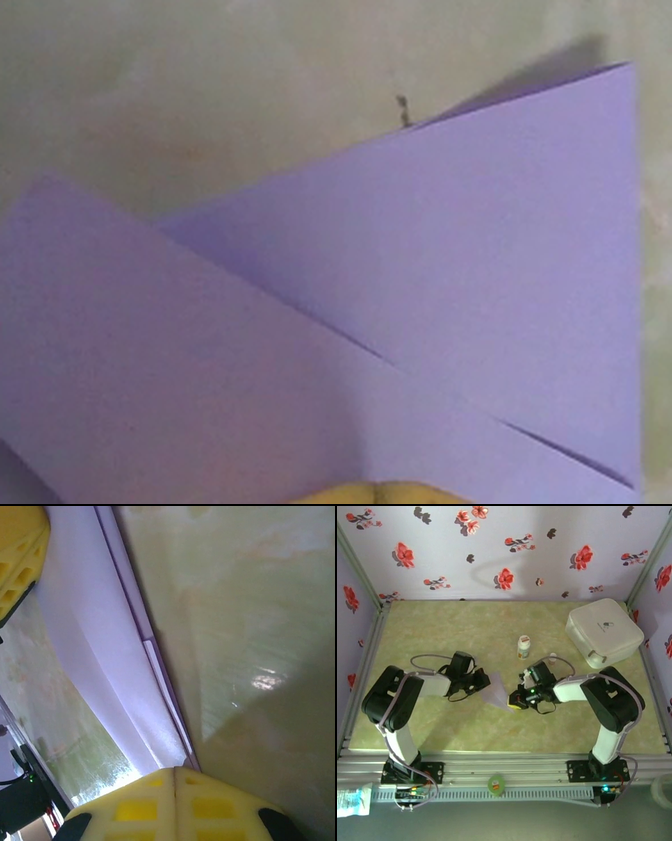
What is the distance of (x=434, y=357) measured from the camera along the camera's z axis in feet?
0.32

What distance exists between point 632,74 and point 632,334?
3.6cm

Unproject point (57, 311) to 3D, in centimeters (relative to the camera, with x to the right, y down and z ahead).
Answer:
(-2.1, 0.4, 7.0)

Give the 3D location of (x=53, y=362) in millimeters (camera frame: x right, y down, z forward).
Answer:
(-22, 8, 70)

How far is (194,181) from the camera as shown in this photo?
76 mm

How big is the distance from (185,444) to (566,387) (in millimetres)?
55

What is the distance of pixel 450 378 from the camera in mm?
100

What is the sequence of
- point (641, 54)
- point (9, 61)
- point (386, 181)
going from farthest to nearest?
point (641, 54) > point (386, 181) > point (9, 61)

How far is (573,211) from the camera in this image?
0.11 meters

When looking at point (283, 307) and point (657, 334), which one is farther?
point (657, 334)

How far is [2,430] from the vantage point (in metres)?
0.07

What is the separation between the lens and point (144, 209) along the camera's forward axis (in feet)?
0.24

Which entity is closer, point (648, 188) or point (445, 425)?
point (445, 425)

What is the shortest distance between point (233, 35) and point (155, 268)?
2.1 centimetres

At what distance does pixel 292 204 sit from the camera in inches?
3.25

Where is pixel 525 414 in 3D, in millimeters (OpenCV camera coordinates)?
(23, 20, 111)

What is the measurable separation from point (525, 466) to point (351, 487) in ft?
0.10

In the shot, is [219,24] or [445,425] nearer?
[219,24]

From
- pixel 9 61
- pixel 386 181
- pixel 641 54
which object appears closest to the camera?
pixel 9 61

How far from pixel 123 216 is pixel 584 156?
61 mm

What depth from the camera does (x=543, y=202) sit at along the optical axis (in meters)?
0.10

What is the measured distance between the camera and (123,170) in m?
0.07
